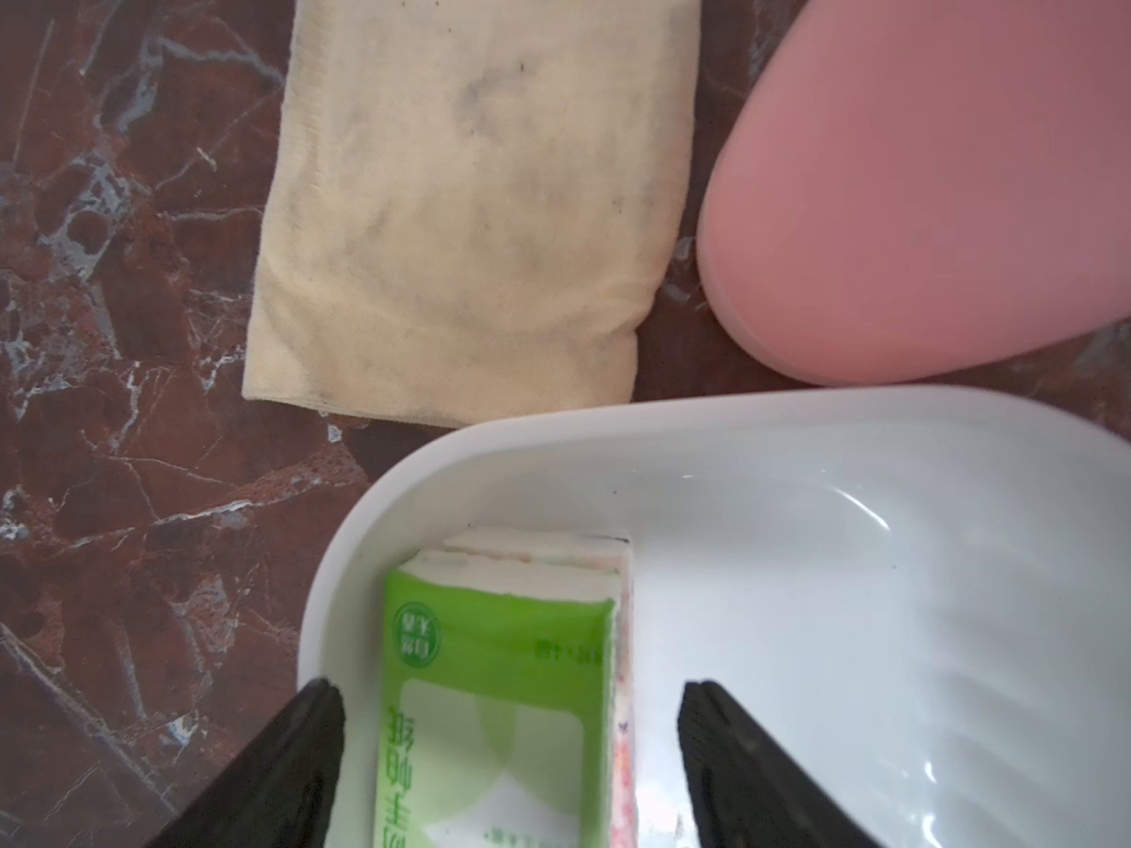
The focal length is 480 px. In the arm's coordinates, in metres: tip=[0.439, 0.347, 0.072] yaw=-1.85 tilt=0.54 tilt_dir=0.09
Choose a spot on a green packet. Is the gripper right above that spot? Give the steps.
Green packet: pixel (499, 631)
Going straight down, the gripper lands at: (512, 698)
Error right in the image: about -0.002 m
Error up in the image: about 0.012 m
Image right, in the arm's axes = (cos(yaw), sin(yaw)) = (cos(-1.85), sin(-1.85)) = (-0.276, -0.961)
Image up, in the arm's axes = (-sin(yaw), cos(yaw)) = (0.961, -0.276)
Move = error right * image right + error up * image up = -0.002 * (-0.276, -0.961) + 0.012 * (0.961, -0.276) = (0.012, -0.001) m
New position = tip + move = (0.439, 0.347) + (0.012, -0.001) = (0.451, 0.346) m
Distance to move = sqrt(0.012^2 + (-0.001)^2) = 0.012 m
Lined up (within 0.02 m)? 0.012 < 0.02, so yes
